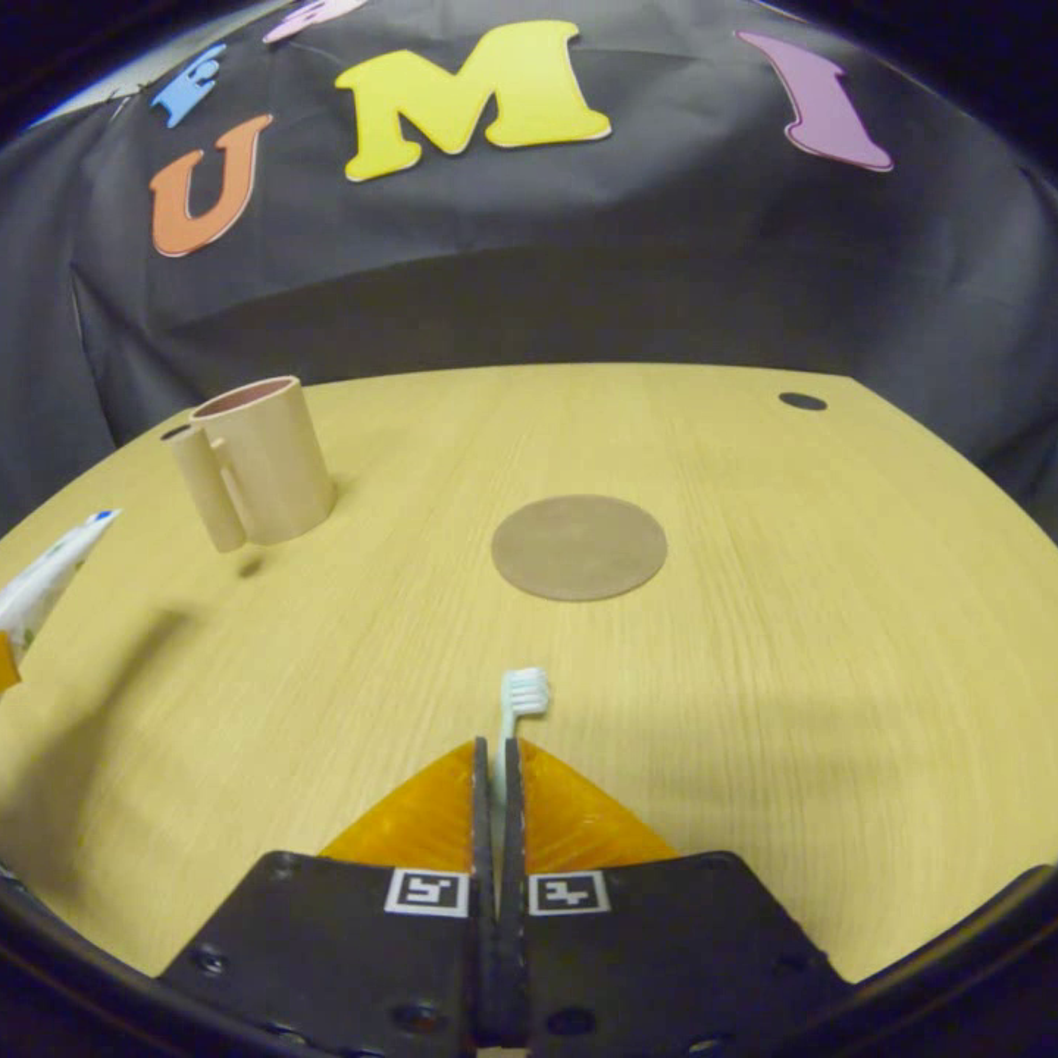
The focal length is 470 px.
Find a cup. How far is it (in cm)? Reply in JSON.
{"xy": [263, 462], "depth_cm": 24.9}
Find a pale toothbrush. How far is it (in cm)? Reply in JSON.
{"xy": [519, 697], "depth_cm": 16.5}
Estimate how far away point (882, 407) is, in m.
0.398
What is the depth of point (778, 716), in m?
0.146
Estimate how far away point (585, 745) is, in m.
0.151
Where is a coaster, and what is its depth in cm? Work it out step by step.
Position in the image: (578, 547)
Edge pixels: (491, 548), (667, 548)
Size in pixels = 667 - 491 = 176 px
True size ≈ 9.5 cm
Distance = focal length * true size / size in pixels = 470 * 9.5 / 176 = 25.4 cm
